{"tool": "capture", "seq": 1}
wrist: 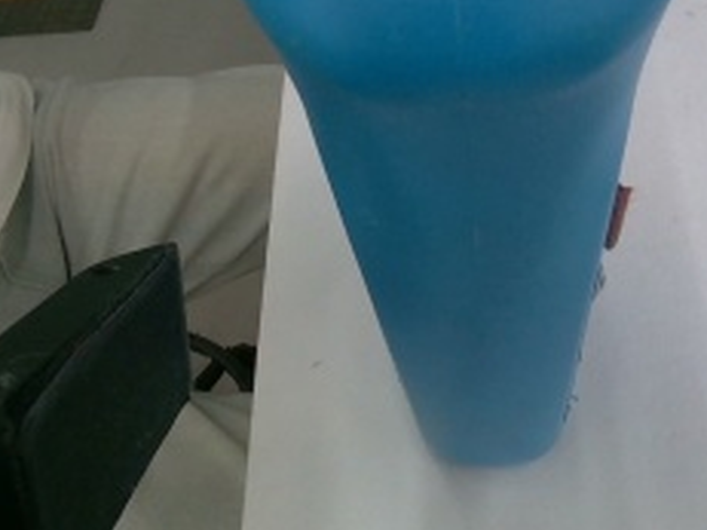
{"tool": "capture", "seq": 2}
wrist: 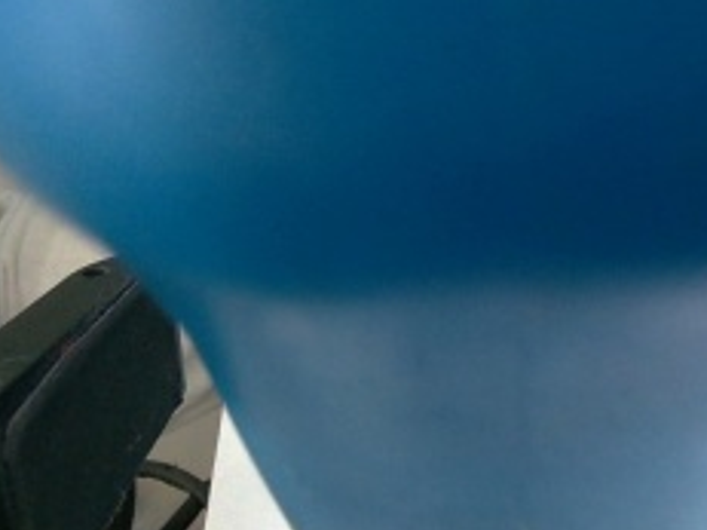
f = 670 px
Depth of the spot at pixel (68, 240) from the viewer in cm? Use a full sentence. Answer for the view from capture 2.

The camera is separated from the spot at pixel (68, 240) by 41.7 centimeters.

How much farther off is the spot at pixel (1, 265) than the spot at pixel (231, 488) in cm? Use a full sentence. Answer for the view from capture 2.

With the spot at pixel (231, 488) set to zero depth, the spot at pixel (1, 265) sits at 22.8 centimeters.

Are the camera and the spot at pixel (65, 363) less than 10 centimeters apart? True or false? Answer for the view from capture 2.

True

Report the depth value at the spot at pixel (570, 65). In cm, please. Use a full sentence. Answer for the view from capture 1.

The spot at pixel (570, 65) is at a depth of 6.1 centimeters.

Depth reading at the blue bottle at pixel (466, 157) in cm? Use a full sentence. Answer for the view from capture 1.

The camera is separated from the blue bottle at pixel (466, 157) by 7.1 centimeters.

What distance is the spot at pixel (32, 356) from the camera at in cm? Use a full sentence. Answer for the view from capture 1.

Measured from the camera, the spot at pixel (32, 356) is 7.0 centimeters away.

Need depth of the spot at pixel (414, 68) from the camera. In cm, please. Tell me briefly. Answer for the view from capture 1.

The spot at pixel (414, 68) sits 6.1 centimeters from the camera.

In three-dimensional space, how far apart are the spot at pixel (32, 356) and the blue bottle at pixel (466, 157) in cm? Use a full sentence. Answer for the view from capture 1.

The spot at pixel (32, 356) and the blue bottle at pixel (466, 157) are 4.9 centimeters apart.

